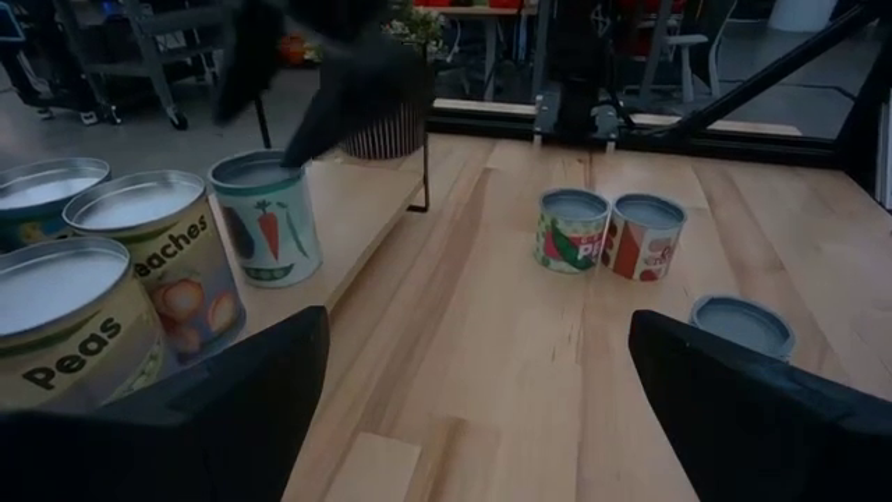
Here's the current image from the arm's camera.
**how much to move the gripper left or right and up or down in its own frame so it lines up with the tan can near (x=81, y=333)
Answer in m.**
left 0.154m, down 0.033m

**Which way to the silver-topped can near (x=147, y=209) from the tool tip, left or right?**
left

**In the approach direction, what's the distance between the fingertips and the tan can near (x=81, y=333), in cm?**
5.6cm

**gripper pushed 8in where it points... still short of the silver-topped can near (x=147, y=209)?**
no

